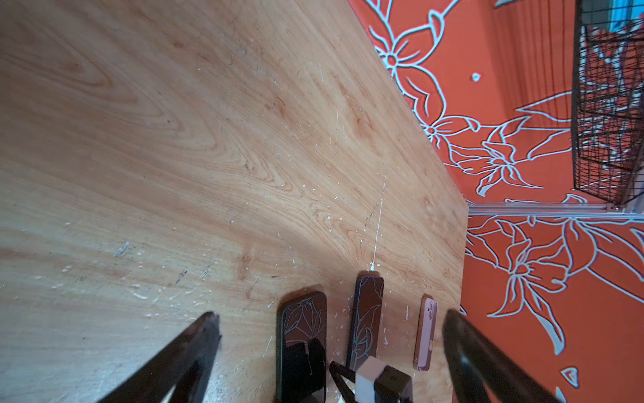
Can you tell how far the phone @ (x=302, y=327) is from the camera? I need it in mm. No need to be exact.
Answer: 285 mm or so.
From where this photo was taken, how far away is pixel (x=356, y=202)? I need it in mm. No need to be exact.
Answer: It's about 388 mm away.
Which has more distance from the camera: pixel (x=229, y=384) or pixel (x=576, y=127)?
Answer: It would be pixel (x=576, y=127).
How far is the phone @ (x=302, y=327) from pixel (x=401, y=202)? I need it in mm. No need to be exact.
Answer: 322 mm or so.
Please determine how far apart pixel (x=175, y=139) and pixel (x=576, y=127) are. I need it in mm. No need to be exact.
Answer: I get 629 mm.
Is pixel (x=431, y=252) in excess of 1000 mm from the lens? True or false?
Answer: false
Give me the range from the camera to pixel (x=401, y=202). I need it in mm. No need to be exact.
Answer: Maybe 499 mm.
